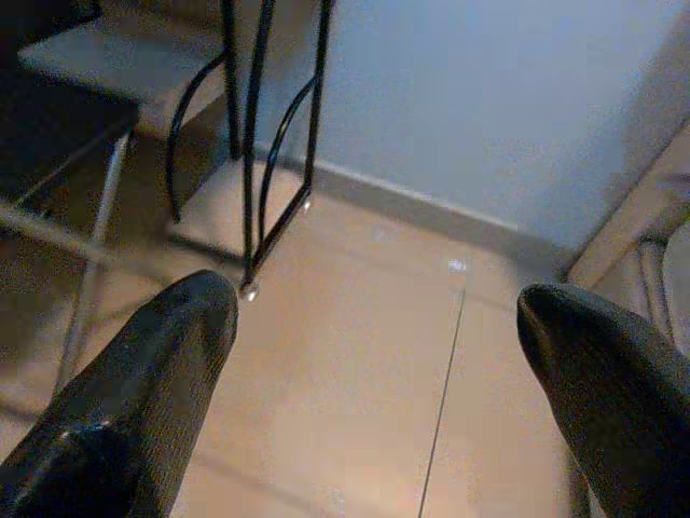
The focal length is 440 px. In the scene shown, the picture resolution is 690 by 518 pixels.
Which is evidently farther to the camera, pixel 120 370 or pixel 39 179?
pixel 39 179

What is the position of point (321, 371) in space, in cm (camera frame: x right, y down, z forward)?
(-5.0, 22.8, 85.6)

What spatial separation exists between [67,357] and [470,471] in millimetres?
728

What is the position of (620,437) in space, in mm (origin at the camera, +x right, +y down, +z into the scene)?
(43, 29, 69)

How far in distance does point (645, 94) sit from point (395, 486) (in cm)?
83.8

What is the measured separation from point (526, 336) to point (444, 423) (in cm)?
79.3

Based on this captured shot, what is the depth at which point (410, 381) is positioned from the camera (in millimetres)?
863

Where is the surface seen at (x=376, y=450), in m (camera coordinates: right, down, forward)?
(0.051, 0.346, 0.777)

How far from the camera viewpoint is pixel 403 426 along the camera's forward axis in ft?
2.65

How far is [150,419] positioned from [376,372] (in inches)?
32.93

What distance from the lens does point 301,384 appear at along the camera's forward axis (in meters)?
0.84

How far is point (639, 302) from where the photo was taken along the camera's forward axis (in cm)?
78.5

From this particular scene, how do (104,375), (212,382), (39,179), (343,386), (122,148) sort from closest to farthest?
1. (104,375)
2. (212,382)
3. (39,179)
4. (122,148)
5. (343,386)

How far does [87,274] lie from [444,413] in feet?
2.21

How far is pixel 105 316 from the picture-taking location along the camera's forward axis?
852 mm

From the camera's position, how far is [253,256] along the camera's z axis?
91.8cm

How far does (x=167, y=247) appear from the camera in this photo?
97.5 cm

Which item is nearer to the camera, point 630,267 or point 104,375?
point 104,375

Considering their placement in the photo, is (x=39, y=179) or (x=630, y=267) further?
(x=630, y=267)

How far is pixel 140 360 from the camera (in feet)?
0.21

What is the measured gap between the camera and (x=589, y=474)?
0.08 m

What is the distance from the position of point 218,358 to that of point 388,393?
0.80 m

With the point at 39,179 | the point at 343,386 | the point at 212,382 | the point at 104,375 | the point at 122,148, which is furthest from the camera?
the point at 343,386
